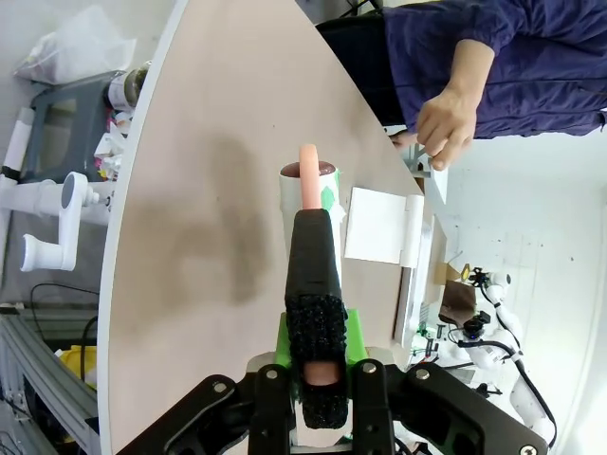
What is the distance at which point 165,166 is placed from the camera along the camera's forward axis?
0.20m

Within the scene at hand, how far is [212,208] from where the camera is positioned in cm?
24.3

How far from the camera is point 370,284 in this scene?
2.022ft

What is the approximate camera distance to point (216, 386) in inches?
3.91

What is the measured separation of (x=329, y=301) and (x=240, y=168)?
0.605 ft

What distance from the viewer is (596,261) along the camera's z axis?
10.324 feet

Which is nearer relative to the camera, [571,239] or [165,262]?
[165,262]

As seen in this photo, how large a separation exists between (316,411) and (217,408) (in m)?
0.04

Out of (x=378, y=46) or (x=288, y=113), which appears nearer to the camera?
(x=288, y=113)

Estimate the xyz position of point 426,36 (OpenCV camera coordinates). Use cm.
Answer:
(23.9, -43.1, 58.9)

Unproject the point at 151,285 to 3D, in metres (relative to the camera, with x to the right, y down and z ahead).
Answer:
(-0.100, 0.025, 0.199)

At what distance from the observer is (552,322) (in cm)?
337.1

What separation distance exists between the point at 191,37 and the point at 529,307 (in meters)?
4.44

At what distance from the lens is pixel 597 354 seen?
9.270 ft

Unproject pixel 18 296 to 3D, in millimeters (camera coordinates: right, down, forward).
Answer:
(-774, 135, 667)

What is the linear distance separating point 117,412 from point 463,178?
4.58m

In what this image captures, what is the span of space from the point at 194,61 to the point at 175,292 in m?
0.16

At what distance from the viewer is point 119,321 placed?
0.584 ft

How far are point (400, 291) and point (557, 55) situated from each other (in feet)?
2.29

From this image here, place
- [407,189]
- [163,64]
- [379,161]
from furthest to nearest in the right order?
1. [407,189]
2. [379,161]
3. [163,64]

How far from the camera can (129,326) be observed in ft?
0.61

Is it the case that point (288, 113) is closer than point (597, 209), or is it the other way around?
point (288, 113)

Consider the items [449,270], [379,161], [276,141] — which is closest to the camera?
[276,141]
